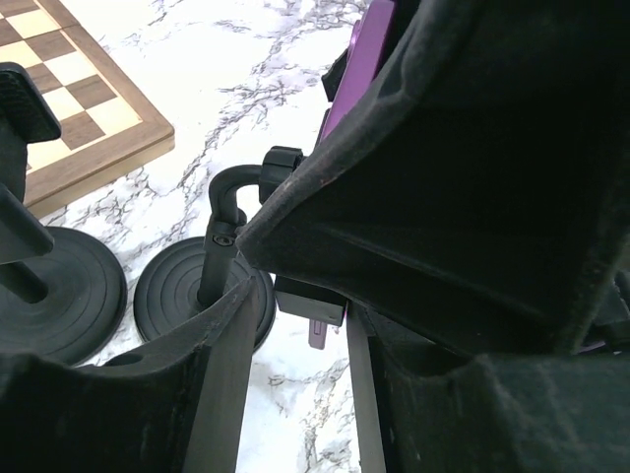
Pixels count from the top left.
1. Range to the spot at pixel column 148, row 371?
I'd estimate 6.7 cm.
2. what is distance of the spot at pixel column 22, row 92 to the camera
Around 14.9 cm.
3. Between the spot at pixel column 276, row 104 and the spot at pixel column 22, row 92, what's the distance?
Roughly 30.1 cm in a straight line.
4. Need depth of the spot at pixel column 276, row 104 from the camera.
About 42.7 cm from the camera.
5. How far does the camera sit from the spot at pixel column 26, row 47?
About 33.5 cm.
